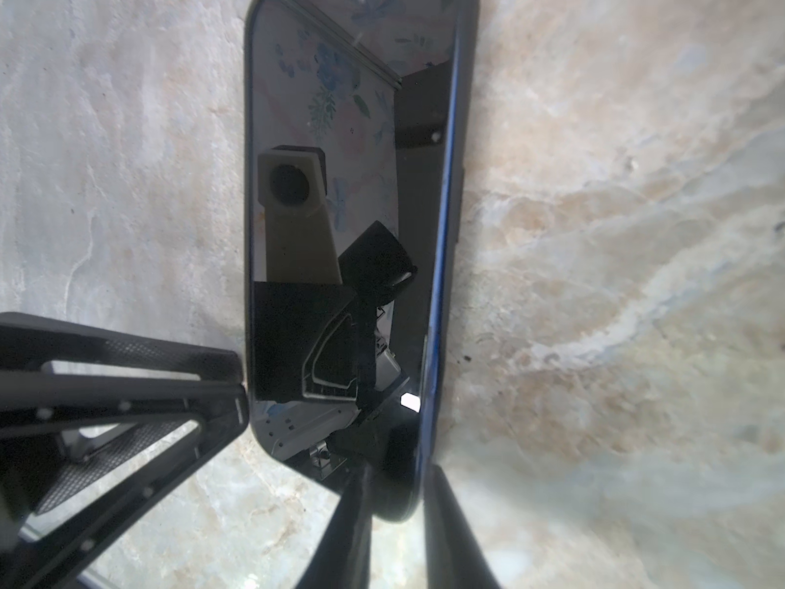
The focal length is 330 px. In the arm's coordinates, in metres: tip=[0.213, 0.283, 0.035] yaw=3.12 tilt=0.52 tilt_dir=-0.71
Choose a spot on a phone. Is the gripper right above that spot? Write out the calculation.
Phone: pixel (358, 72)
Where the gripper would land: (410, 457)
Offset right in the picture ~ -0.019 m
Offset up in the picture ~ 0.113 m
Picture right, in the arm's axes = (cos(yaw), sin(yaw)) = (cos(3.12), sin(3.12)) = (-1.000, 0.022)
Picture up, in the arm's axes = (-sin(yaw), cos(yaw)) = (-0.022, -1.000)
Move = offset right * picture right + offset up * picture up = -0.019 * (-1.000, 0.022) + 0.113 * (-0.022, -1.000) = (0.017, -0.113) m
Goal = tip + move = (0.213, 0.283) + (0.017, -0.113) = (0.230, 0.170) m
Length of the move = sqrt(0.017**2 + (-0.113)**2) = 0.114 m
Lined up (within 0.02 m)? 0.114 >= 0.02, so no
